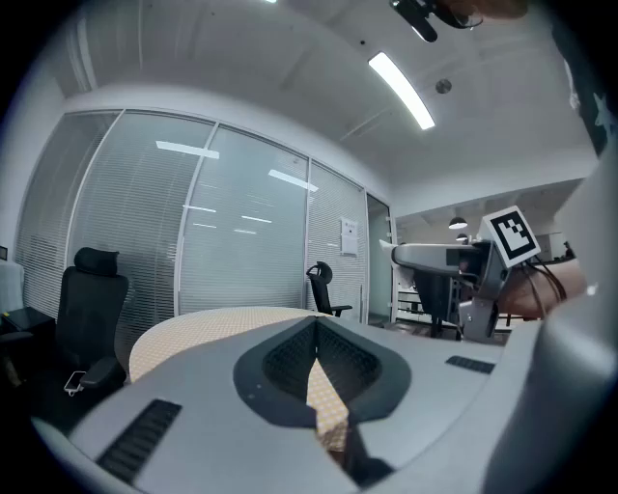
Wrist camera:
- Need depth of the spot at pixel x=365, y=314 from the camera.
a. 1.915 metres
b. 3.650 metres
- a
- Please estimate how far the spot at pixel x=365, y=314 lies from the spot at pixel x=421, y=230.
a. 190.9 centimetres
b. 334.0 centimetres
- b
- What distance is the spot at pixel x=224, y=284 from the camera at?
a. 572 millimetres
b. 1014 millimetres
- b
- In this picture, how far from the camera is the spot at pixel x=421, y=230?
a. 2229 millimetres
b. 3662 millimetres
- b
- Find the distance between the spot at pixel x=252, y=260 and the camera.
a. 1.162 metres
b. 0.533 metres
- a
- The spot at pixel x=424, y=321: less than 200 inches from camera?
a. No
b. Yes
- b
